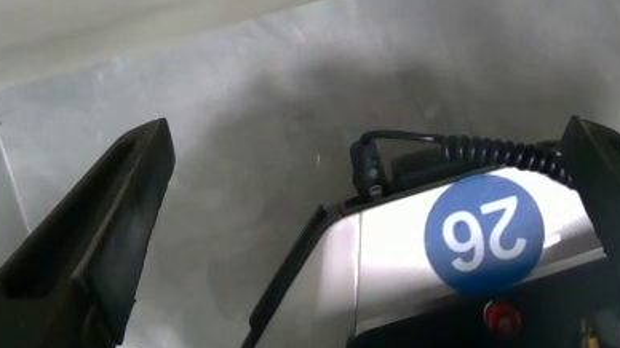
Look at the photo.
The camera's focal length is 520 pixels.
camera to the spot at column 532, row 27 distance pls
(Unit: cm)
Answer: about 61.4 cm
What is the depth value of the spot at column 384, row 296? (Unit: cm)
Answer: about 41.1 cm
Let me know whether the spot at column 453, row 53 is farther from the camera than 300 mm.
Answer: yes
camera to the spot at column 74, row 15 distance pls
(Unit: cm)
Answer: about 32.5 cm
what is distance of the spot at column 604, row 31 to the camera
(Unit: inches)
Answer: about 24.3 in
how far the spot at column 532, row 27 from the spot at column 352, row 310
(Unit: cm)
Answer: about 42.1 cm
